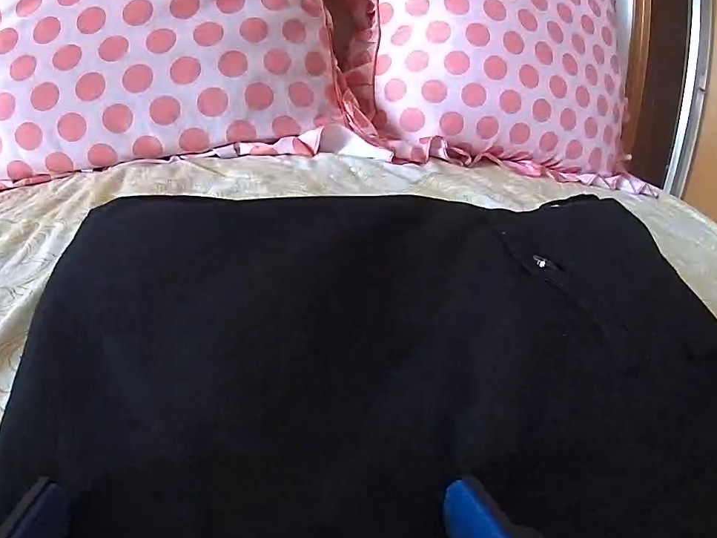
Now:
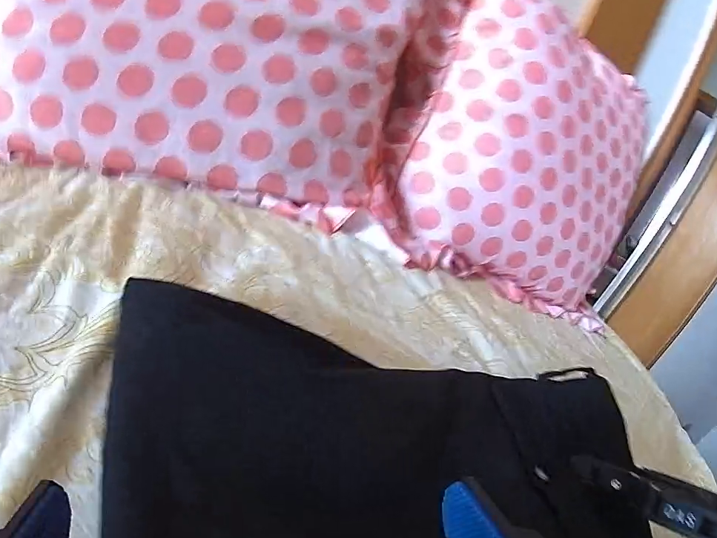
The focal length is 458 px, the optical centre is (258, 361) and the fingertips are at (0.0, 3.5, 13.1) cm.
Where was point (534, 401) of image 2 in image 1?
[538, 225]
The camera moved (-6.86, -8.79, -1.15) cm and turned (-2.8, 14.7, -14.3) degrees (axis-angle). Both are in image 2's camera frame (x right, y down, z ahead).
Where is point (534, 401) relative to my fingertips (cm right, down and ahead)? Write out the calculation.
Match in image 1: (538, 225)
Lens distortion: too large to triangulate
Depth ~ 26.8 cm
Right of the camera ~ 18.6 cm
Down from the camera ~ 2.8 cm
From the fingertips = (right, down, depth) - fingertips = (18.6, 2.8, 26.8) - (0.0, 3.5, 13.1) = (18.6, -0.7, 13.7) cm
Would the fingertips close on that exact spot? no
